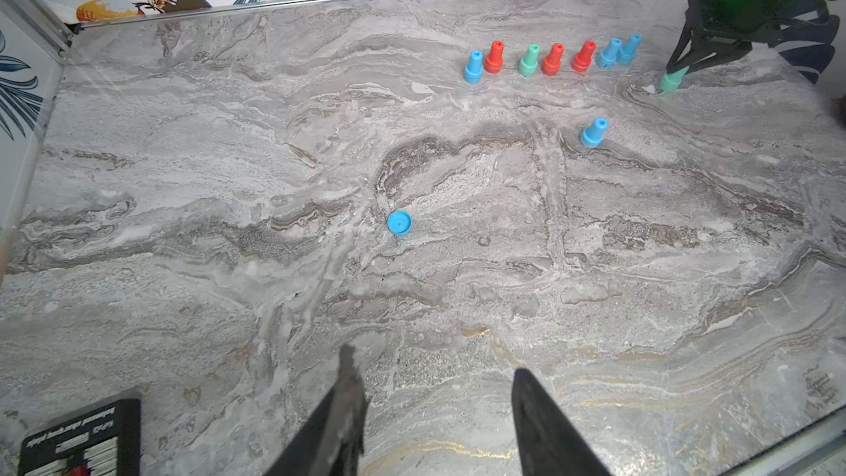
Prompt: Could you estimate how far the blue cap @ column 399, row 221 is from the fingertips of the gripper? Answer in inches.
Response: About 10.4 in.

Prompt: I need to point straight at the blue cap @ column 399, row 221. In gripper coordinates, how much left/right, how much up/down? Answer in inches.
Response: 1.7 in to the left; 3.3 in down.

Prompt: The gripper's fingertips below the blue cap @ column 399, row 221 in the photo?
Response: Yes.

